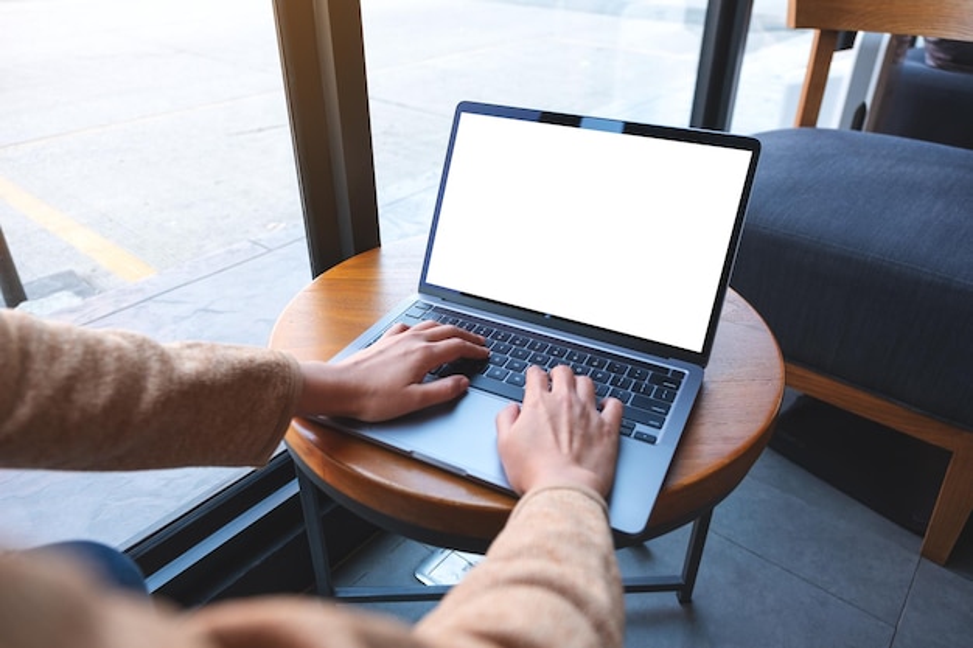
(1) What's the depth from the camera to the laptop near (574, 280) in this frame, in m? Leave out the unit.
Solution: 0.830
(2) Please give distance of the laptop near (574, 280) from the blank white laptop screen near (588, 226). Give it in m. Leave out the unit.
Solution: 0.055
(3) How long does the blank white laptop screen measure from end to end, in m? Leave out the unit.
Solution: 0.278
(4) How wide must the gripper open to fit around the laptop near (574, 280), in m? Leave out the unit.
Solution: 0.290
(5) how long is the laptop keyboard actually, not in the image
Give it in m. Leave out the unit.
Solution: 0.254
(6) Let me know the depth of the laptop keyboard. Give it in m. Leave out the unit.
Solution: 0.795
